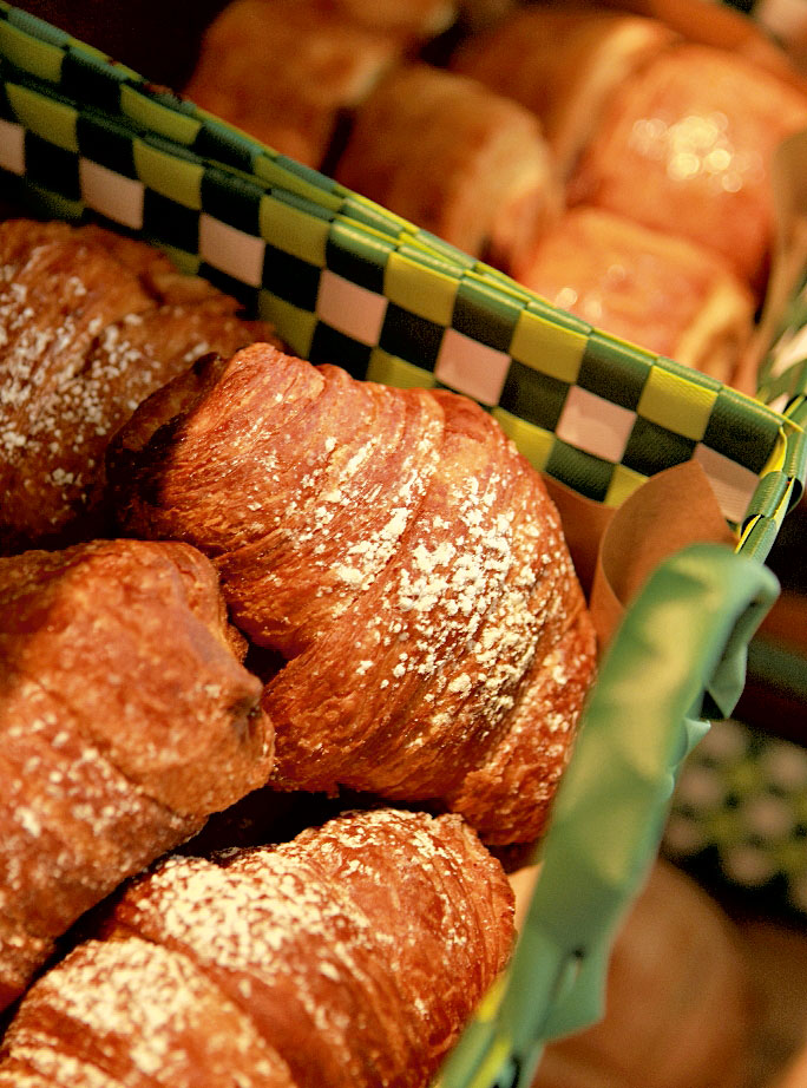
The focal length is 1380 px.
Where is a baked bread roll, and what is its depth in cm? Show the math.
Location: (374, 578)
Endpoints: (194, 369), (555, 784)
Apparent span = √((555 − 194)² + (784 − 369)²) = 550 px
Physical span ≈ 11.5 cm
Depth = focal length × physical span / apparent span = 1380 × 11.5 / 550 = 28.9 cm
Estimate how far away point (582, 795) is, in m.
0.20
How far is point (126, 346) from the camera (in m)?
0.32
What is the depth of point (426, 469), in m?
0.29
